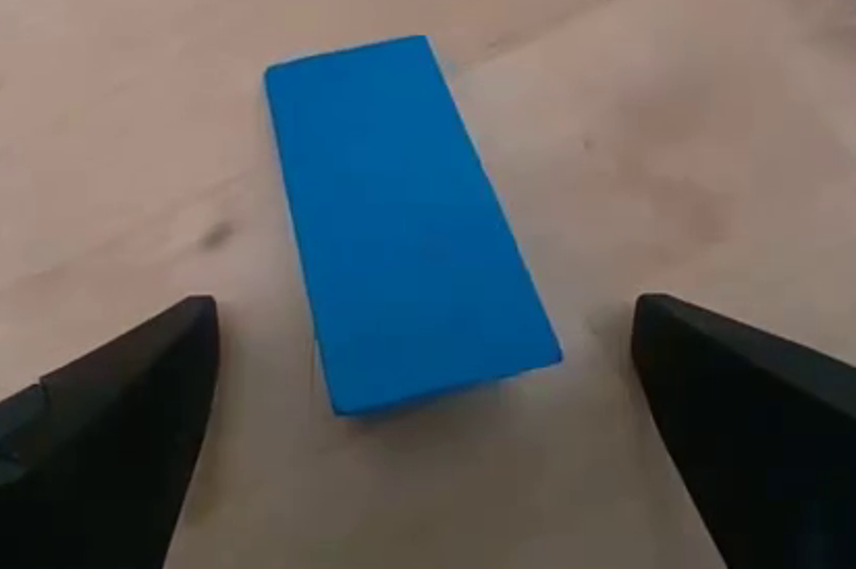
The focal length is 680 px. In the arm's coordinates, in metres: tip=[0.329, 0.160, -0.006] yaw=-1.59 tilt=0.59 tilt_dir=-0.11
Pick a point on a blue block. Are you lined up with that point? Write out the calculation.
Blue block: pixel (399, 221)
Spot straight below the gripper: (419, 334)
Error right in the picture ≈ -0.004 m
Error up in the picture ≈ 0.015 m
Picture right, in the arm's axes = (cos(yaw), sin(yaw)) = (cos(-1.59), sin(-1.59)) = (-0.019, -1.000)
Picture up, in the arm's axes = (-sin(yaw), cos(yaw)) = (1.000, -0.019)
Move = error right × picture right + error up × picture up = -0.004 × (-0.019, -1.000) + 0.015 × (1.000, -0.019) = (0.015, 0.004) m
Target = tip + move = (0.329, 0.160) + (0.015, 0.004) = (0.344, 0.164) m
Distance to move = √(0.015² + 0.004²) = 0.016 m
Lined up (within 0.02 m)? 0.016 < 0.02, so yes
